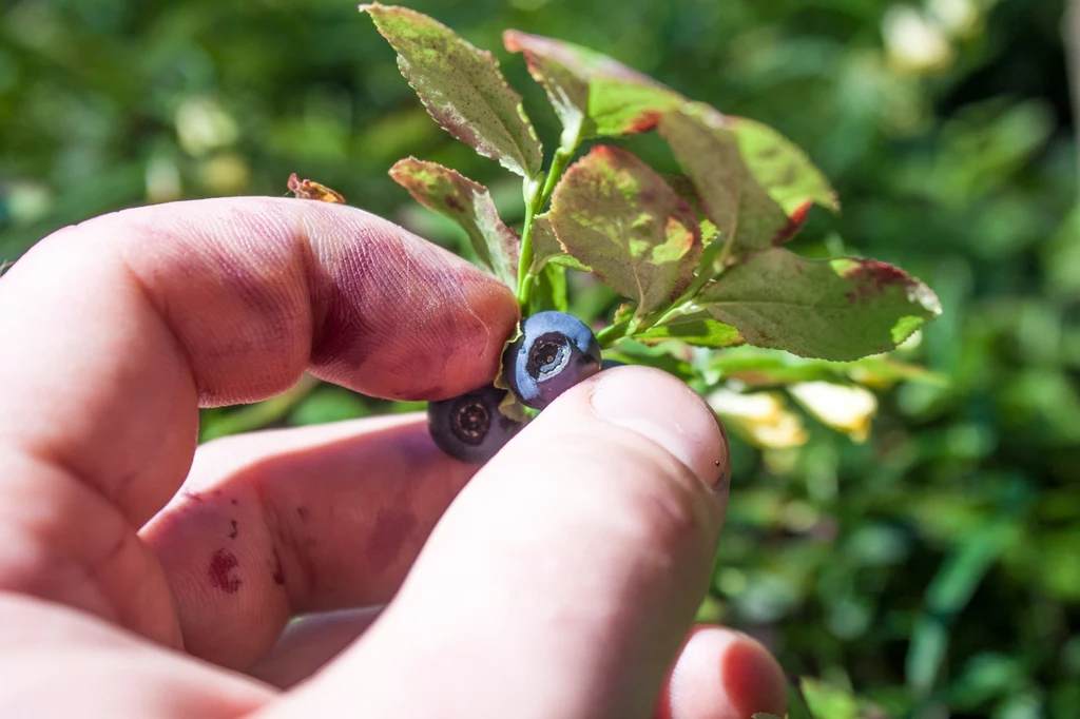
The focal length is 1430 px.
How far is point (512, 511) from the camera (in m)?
0.10
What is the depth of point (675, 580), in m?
0.10
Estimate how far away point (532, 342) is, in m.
0.12
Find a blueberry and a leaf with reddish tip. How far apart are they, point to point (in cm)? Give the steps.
Blueberry: at (550, 357), depth: about 11.5 cm
Leaf with reddish tip: at (818, 305), depth: about 10.5 cm
Difference in the image plane: about 2.0 cm
Depth difference = 11.5 - 10.5 = 1.0 cm
Total distance = sqrt(difference in the image plane^2 + depth difference^2) = sqrt(2.0^2 + 1.0^2) = 2.2 cm
